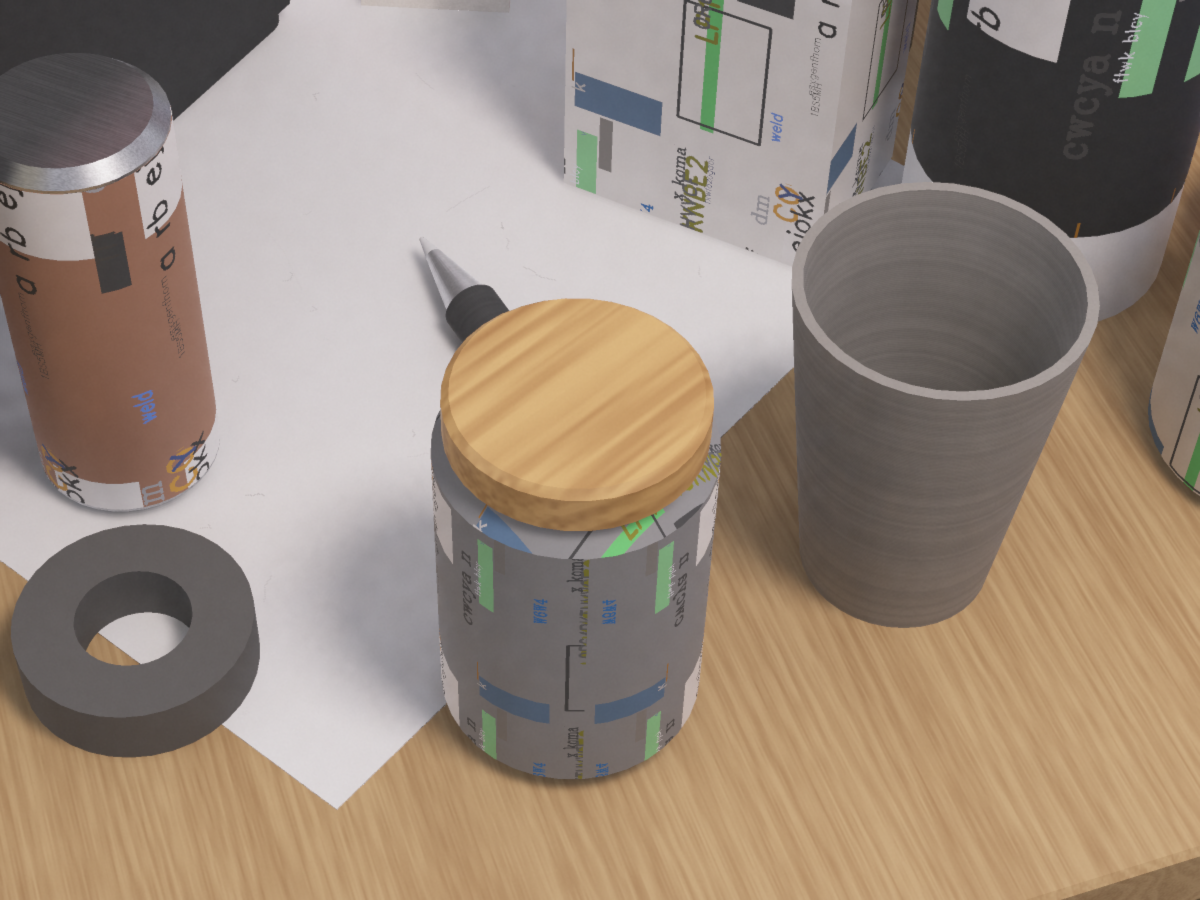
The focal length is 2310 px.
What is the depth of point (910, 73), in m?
0.82
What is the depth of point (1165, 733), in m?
0.64
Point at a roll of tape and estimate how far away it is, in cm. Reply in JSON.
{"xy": [154, 689], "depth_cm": 61.4}
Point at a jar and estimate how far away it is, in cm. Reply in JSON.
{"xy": [573, 534], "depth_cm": 54.2}
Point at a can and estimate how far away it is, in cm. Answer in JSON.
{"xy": [103, 282], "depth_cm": 60.3}
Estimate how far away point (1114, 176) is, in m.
0.69
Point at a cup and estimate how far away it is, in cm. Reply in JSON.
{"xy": [911, 452], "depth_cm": 58.7}
